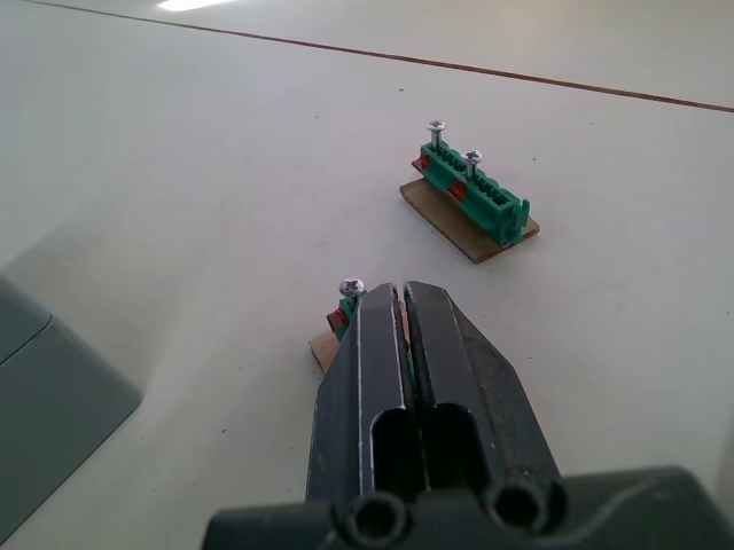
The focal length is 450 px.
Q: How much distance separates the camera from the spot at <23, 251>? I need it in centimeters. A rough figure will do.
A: 17cm
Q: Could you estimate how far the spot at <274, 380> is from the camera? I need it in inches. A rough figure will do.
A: 5in
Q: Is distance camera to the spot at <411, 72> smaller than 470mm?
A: Yes
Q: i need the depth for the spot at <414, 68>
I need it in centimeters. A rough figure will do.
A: 24cm
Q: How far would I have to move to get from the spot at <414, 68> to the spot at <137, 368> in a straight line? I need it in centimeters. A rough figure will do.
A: 20cm
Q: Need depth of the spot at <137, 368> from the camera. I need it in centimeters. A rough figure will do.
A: 14cm
